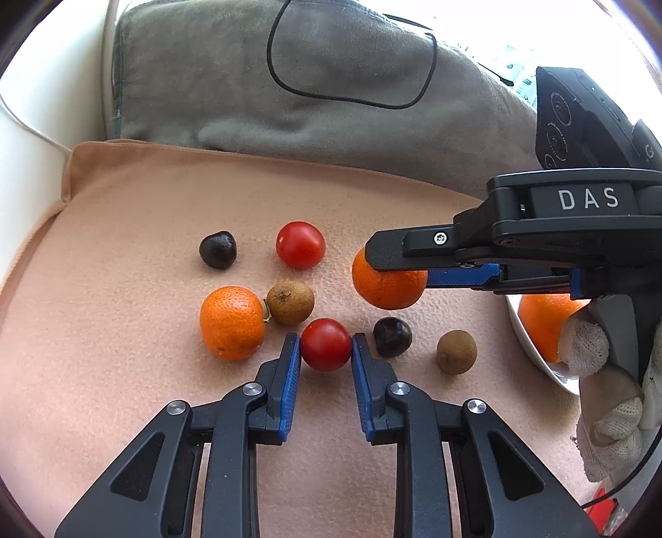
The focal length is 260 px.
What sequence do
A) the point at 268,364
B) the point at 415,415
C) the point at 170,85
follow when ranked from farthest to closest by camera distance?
the point at 170,85, the point at 268,364, the point at 415,415

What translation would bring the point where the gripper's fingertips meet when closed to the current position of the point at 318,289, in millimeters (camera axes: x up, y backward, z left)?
(25, -36, 5)

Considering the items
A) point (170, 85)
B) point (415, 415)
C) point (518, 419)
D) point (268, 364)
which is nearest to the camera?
point (415, 415)

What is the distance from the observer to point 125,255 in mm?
140

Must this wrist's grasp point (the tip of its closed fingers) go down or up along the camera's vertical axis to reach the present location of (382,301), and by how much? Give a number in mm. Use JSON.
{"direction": "up", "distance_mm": 22}

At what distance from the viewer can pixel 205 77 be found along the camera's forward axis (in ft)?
0.574

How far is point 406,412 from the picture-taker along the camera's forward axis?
2.65 inches

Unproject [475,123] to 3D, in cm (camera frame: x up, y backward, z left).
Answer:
(17.1, -21.3, -16.8)

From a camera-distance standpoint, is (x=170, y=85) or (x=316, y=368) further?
(x=170, y=85)

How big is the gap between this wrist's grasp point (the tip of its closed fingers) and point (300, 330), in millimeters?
20

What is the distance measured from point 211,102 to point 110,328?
0.229m

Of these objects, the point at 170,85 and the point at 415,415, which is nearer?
the point at 415,415

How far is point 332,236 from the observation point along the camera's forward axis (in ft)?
0.664

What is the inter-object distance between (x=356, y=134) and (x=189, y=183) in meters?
0.169

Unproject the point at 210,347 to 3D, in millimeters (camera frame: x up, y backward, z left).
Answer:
(-34, -108, 55)

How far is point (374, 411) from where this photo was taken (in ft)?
0.236

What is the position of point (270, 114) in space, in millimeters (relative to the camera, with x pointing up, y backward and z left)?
(161, -214, 56)

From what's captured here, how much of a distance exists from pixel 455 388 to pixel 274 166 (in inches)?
10.11

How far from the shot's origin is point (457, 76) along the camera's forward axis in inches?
7.20

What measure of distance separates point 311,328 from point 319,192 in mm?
158

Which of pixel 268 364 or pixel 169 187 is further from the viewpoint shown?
pixel 169 187

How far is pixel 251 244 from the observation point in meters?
0.177

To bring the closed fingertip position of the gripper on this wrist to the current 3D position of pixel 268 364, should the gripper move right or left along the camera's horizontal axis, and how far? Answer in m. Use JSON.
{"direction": "left", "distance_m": 0.023}

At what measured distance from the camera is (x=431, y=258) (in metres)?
0.097

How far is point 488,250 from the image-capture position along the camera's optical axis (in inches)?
2.86

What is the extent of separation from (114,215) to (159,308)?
0.114 m

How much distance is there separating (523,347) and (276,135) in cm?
30.6
